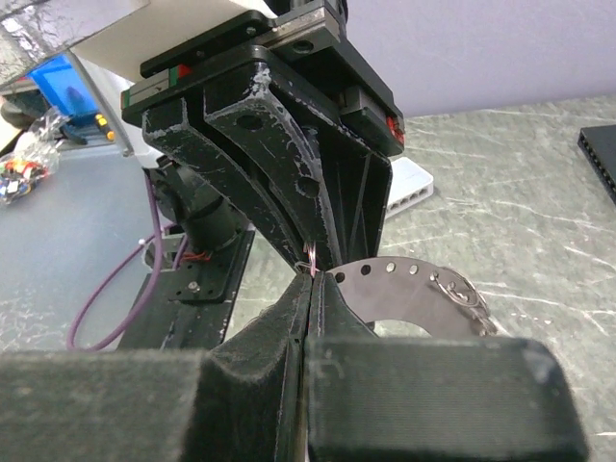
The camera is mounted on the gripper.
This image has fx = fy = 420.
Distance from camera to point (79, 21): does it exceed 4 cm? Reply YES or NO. YES
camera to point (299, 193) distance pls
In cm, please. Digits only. 15.0
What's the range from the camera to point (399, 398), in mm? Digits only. 31
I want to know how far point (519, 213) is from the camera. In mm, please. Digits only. 483
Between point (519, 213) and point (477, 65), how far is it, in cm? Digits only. 28.3
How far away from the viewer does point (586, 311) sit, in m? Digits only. 0.376
